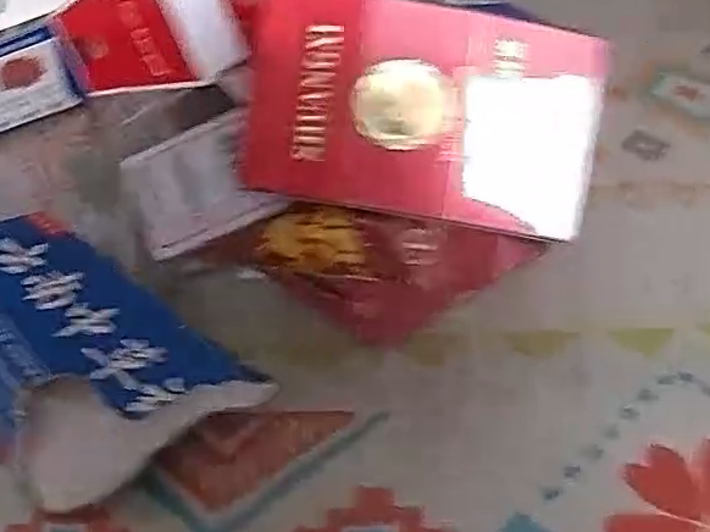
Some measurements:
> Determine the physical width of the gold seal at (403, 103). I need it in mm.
Approximately 25 mm
